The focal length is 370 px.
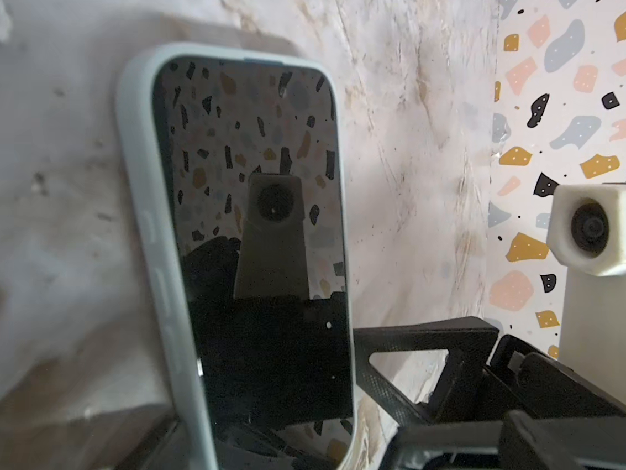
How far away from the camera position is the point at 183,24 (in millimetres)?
92

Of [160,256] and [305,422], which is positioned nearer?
[160,256]

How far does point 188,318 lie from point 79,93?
1.94 inches

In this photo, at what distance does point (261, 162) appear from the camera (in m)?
0.103

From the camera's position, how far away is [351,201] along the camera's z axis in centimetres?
16.7

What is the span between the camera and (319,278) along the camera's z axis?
12.8cm

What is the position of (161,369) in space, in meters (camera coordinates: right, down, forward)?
(-0.037, 0.031, 0.096)

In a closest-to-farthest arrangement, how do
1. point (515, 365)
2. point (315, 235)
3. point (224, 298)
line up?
point (224, 298), point (315, 235), point (515, 365)

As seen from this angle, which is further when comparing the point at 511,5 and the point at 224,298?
the point at 511,5

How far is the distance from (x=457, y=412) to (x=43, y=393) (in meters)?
0.161

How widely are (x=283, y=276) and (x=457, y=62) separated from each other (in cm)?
26.4

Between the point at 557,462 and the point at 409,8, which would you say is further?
the point at 409,8

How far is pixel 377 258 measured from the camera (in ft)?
0.635

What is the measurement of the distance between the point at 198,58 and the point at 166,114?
0.015 metres

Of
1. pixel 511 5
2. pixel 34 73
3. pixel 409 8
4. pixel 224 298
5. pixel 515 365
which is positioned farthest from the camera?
pixel 511 5

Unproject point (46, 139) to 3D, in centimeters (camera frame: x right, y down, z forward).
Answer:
(-4.9, -1.7, 7.2)

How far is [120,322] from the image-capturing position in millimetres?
87

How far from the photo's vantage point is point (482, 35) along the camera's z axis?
0.357m

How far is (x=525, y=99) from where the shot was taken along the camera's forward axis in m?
0.478

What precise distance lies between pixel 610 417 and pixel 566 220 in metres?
0.067

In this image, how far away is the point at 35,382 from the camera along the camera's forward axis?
0.075m

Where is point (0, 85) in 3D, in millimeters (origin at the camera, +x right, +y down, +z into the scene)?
(-52, -24, 67)

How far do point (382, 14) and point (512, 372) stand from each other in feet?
0.570
